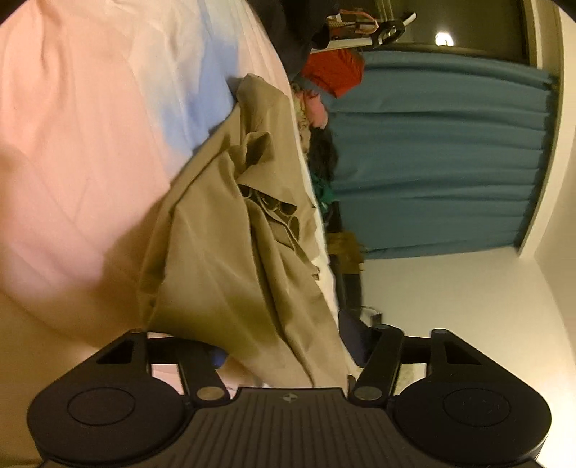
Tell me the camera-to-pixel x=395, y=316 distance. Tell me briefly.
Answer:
Relative to the camera, pixel x=395, y=316 sits at a depth of 1.93 metres.
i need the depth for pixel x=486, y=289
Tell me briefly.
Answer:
Along the camera's viewing axis, pixel x=486, y=289 is 1.87 metres out.
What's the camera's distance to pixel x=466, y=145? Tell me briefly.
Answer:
Pixel x=466, y=145 has a depth from the camera of 1.56 metres.
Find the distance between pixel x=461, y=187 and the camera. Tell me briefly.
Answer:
Pixel x=461, y=187 appears at a camera distance of 1.78 metres.
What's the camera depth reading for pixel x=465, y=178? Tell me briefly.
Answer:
From the viewpoint of this photo, pixel x=465, y=178 is 1.73 metres away.
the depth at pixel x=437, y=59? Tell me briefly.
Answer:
From where the picture was taken, pixel x=437, y=59 is about 1.19 metres away.
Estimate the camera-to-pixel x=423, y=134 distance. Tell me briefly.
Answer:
From where the picture was taken, pixel x=423, y=134 is about 1.57 metres away.
